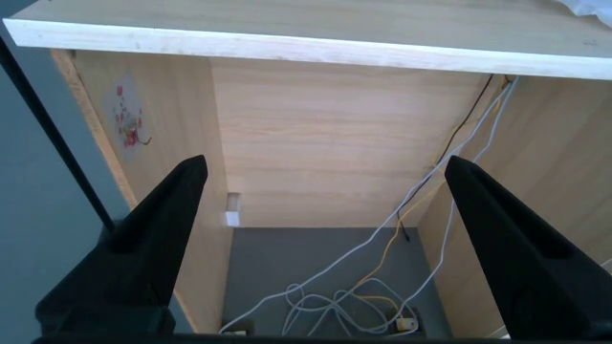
Please report the distance between the lens and the spot at (298, 221). (in inches) Leave out the unit.
47.5

Please tell me the depth of the spot at (327, 195) as seen from the camera. (in inches) Leave out the unit.
43.7

Tell me the distance between the camera and the spot at (432, 318). (in inches) Leave out the unit.
42.7

How far are the spot at (327, 195) and the spot at (420, 179) from each other in inches? Leave out the unit.
12.8

